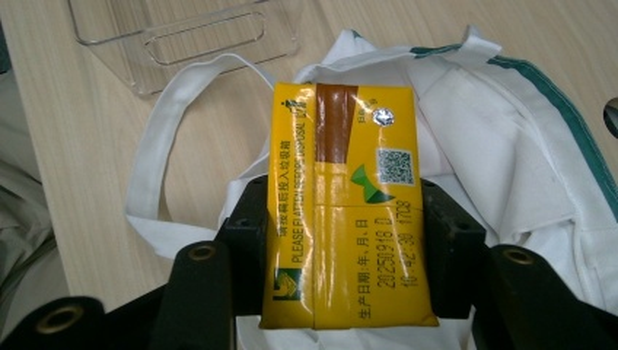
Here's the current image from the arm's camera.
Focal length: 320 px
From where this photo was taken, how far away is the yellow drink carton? 7.9 cm
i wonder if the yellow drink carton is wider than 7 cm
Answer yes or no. no
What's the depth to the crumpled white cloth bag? 24.5 cm
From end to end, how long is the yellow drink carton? 6.1 cm
